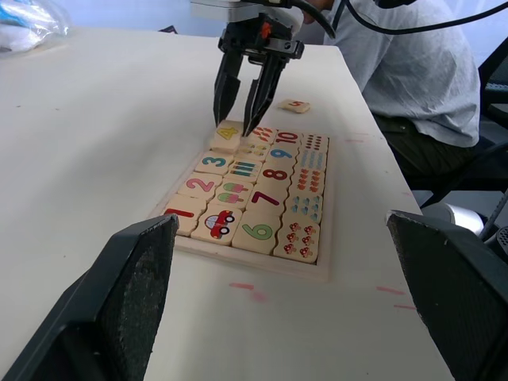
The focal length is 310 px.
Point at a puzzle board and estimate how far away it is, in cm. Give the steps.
Pixel: (252, 206)
Endpoints: (179, 178), (333, 210)
Span in pixels = √((333 − 179)² + (210 − 178)²) = 157 px
Physical span ≈ 12.8 cm
Depth = focal length × physical span ÷ span in pixels = 310 × 12.8 ÷ 157 = 25.3 cm
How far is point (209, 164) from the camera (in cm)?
28.1
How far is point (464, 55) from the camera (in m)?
0.83
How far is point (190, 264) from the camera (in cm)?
19.1
